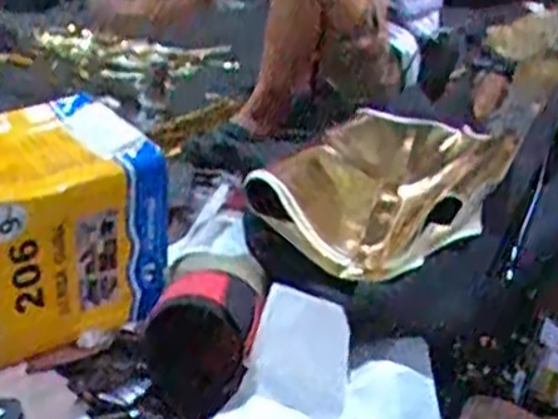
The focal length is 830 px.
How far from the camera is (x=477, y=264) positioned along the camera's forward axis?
2.972ft

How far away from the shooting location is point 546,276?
2.740 ft

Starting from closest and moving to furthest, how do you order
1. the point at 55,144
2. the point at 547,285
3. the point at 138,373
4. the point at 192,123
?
the point at 547,285, the point at 138,373, the point at 55,144, the point at 192,123

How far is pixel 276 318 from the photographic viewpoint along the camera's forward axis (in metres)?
0.850

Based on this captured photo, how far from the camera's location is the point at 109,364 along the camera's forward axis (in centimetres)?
96.2

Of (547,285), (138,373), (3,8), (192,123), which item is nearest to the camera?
(547,285)

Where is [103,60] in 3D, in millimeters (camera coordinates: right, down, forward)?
(-525, -445, 2477)

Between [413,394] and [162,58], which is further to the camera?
[162,58]

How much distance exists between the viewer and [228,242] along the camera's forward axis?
1.044m

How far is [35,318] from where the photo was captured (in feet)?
3.148

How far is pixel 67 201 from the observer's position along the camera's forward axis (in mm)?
928

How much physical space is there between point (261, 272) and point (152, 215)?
0.151m

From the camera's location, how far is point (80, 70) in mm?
2263

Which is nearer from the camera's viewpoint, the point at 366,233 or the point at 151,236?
the point at 151,236

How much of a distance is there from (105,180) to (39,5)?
1.642m

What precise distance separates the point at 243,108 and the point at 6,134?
0.793m

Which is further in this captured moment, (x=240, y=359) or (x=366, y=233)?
(x=366, y=233)

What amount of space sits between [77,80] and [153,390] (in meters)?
1.479

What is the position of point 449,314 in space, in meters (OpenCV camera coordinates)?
(0.186, 0.114, 0.912)

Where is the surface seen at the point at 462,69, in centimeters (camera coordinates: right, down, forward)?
(50.2, -38.4, 230.1)

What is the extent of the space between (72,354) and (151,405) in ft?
0.454

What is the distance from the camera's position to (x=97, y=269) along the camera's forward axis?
98.6 centimetres

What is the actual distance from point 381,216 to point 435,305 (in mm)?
237
